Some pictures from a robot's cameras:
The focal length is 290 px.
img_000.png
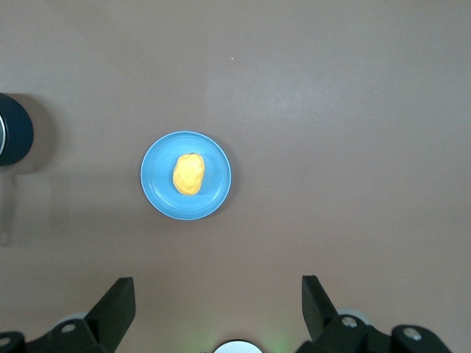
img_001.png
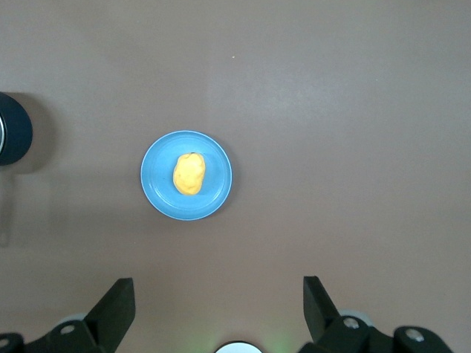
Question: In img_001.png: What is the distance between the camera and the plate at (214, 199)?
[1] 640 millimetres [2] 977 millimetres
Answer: 1

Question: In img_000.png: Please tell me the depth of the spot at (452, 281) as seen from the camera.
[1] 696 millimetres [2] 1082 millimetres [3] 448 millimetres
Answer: 1

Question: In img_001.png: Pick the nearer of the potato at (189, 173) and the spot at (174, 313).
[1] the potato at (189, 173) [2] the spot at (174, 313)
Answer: 1

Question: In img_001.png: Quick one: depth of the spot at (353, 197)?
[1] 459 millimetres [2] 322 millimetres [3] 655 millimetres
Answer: 3

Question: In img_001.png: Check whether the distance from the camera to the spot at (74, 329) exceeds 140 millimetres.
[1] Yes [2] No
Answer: 2

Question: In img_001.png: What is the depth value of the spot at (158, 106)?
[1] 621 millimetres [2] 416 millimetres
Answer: 1

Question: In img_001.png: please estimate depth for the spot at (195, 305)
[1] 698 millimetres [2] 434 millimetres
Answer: 1

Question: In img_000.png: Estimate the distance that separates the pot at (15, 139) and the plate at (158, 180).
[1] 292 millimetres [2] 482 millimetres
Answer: 1

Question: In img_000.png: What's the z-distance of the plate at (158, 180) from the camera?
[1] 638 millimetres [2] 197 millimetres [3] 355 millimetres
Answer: 1

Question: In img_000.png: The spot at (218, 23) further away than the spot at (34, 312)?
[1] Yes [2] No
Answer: 2

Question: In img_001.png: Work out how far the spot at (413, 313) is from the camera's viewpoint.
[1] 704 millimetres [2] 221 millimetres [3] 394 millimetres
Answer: 1

